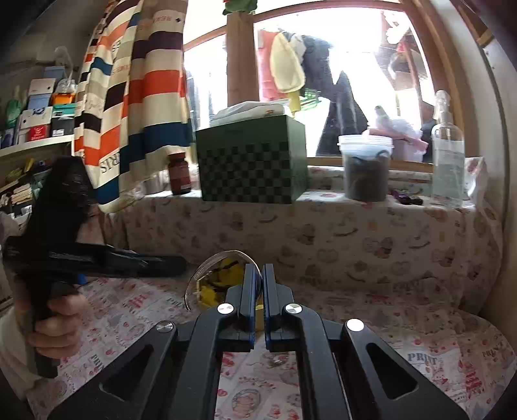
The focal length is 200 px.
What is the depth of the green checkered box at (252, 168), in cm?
31.7
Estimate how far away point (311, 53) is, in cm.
58.6
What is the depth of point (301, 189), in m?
0.347
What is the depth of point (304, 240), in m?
0.325
